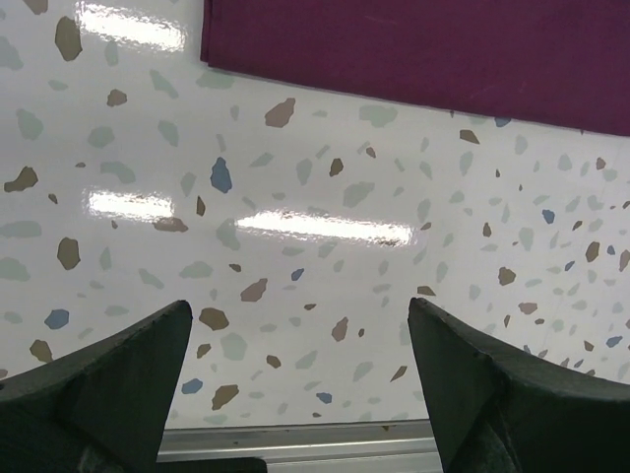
the cloth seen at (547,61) ahead of fingertips along the approach axis = 7.2 inches.
lateral correction for the cloth = Right: 6.5 inches.
